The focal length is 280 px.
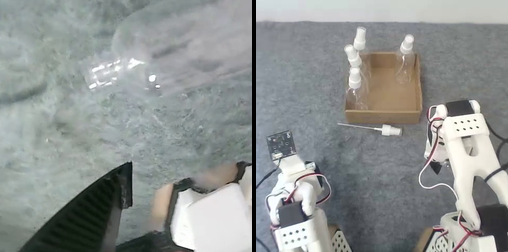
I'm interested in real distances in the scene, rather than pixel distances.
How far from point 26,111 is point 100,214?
3.83 inches

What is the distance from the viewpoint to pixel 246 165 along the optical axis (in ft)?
0.68

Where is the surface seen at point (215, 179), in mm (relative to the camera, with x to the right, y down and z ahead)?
(71, 43, 219)

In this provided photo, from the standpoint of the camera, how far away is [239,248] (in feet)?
0.51

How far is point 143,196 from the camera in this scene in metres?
0.23

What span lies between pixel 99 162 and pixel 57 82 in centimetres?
6.5

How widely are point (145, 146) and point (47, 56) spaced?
0.275 feet

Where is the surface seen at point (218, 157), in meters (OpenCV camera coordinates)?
(0.069, 0.024, 0.205)

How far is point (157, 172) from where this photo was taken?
211 millimetres

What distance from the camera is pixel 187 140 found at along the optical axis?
194mm

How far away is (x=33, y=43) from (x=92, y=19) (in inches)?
1.30

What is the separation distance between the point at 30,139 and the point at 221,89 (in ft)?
0.41

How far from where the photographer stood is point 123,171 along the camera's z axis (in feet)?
0.42

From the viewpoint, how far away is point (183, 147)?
197mm

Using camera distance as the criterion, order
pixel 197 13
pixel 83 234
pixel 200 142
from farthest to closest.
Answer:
pixel 200 142 → pixel 197 13 → pixel 83 234

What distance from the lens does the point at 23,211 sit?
0.23 m

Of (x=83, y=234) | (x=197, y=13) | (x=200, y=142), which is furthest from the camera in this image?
(x=200, y=142)

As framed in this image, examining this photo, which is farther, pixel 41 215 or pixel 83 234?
pixel 41 215

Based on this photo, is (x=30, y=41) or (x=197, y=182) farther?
(x=197, y=182)

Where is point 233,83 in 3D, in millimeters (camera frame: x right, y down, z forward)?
(66, -27, 168)

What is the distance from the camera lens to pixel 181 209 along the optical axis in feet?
0.71

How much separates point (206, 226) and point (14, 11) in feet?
0.53

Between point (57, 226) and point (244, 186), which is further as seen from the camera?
point (244, 186)
